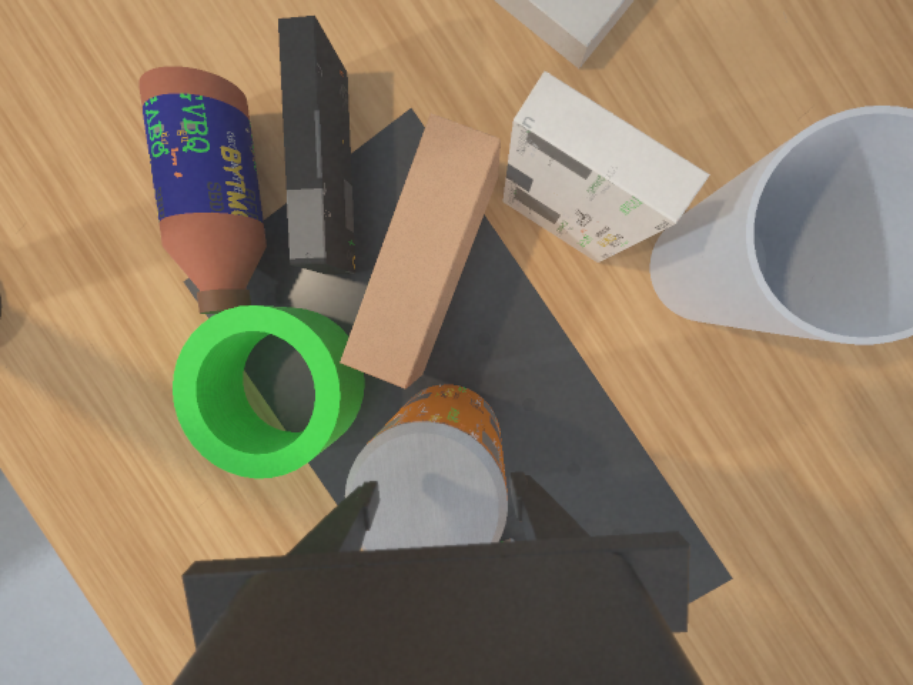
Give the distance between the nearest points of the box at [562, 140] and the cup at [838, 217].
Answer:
2 cm.
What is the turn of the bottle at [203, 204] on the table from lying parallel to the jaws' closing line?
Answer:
88 degrees.
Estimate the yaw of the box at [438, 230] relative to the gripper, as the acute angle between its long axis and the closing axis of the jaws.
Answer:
65 degrees.
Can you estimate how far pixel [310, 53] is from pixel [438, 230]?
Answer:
12 cm.
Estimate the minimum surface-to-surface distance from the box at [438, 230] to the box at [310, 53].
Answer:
3 cm.
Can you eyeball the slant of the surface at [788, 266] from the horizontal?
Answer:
86 degrees.
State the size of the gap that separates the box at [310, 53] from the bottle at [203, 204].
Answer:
3 cm.
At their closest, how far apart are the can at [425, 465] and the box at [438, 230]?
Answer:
1 cm.
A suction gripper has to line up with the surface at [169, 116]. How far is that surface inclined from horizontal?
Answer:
2 degrees.
